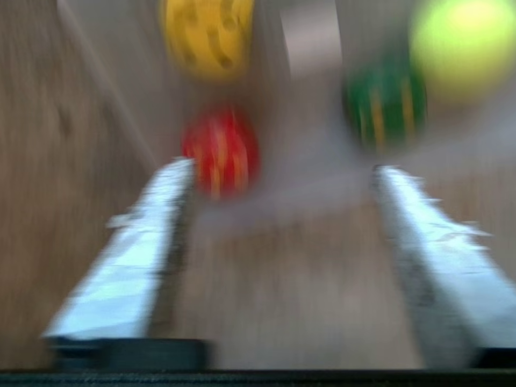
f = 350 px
Say the depth of the tennis ball at (465, 45).
a) 73 cm
b) 137 cm
c) 39 cm
d) 21 cm
d
Does the green die at (385, 107) fit in 8 cm of space side to side?
a) Yes
b) No
a
Can you estimate how far the green die at (385, 107) is from the tennis ball at (465, 45)?
a) 6 cm
b) 8 cm
a
farther from camera: the red die at (222, 150) or the yellow die at (207, 35)?
a) the yellow die
b) the red die
b
What is the Euclidean distance between the red die at (222, 150) and the yellow die at (207, 35)?
a) 4 cm
b) 8 cm
c) 2 cm
d) 1 cm
b
